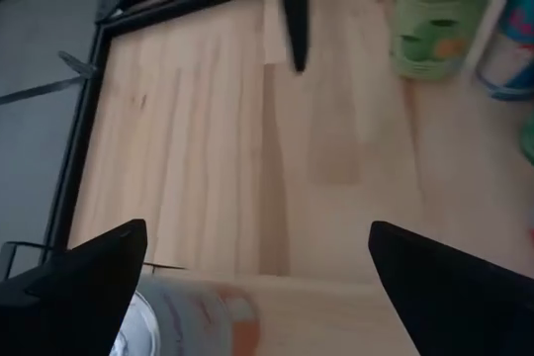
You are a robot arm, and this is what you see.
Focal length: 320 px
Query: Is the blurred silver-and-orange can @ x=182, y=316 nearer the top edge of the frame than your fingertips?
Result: no
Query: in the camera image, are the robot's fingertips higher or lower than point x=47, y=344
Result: higher
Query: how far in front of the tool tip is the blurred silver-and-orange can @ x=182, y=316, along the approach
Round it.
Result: 3 centimeters
